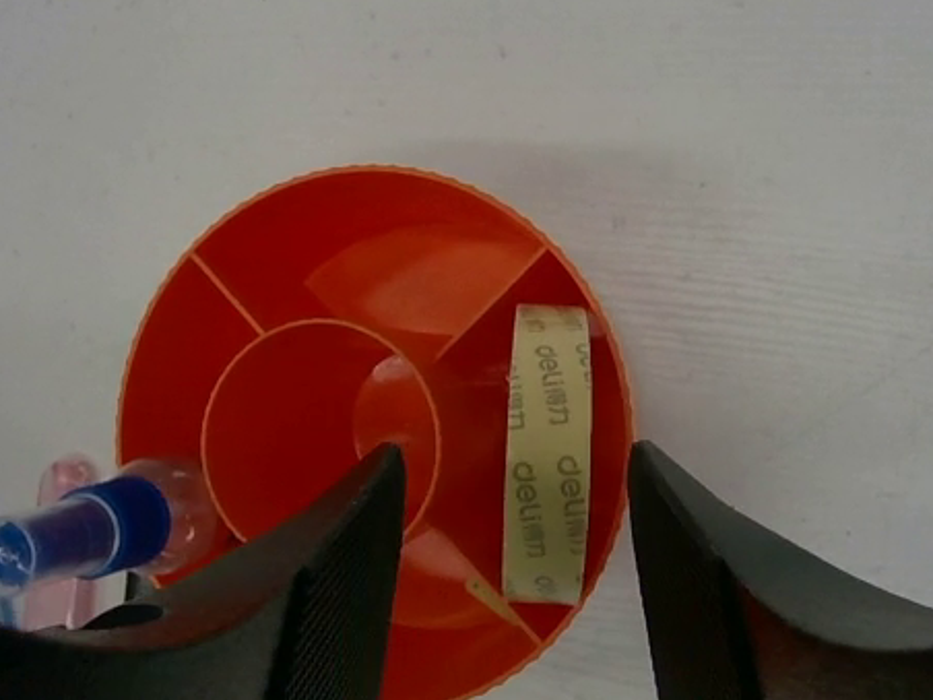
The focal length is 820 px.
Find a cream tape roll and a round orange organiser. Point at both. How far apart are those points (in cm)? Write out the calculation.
Cream tape roll: pixel (550, 451), depth: about 17.0 cm
Round orange organiser: pixel (384, 240), depth: about 28.8 cm
Difference across the image: about 8.1 cm
Depth difference = 28.8 - 17.0 = 11.8 cm
Distance = sqrt(difference across the image^2 + depth difference^2) = sqrt(8.1^2 + 11.8^2) = 14.3 cm
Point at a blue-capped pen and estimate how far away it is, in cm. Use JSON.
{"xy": [75, 531], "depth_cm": 17.6}
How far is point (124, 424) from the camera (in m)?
0.233
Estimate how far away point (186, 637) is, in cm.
6.5
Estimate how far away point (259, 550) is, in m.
0.096
